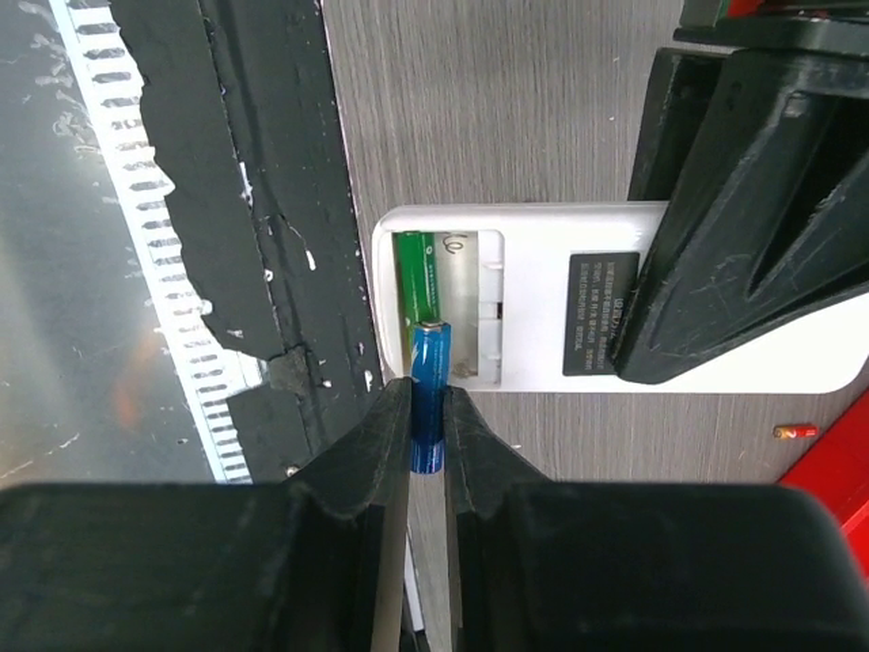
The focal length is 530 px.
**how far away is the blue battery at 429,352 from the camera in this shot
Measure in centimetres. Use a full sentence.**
The distance from the camera to the blue battery at 429,352 is 14.0 centimetres.

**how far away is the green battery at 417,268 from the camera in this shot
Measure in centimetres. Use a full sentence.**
The distance from the camera to the green battery at 417,268 is 13.8 centimetres.

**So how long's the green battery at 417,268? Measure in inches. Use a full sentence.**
The longest side of the green battery at 417,268 is approximately 1.0 inches.

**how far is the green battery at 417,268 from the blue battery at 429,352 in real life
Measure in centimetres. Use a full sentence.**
The green battery at 417,268 lies at a distance from the blue battery at 429,352 of about 2.2 centimetres.

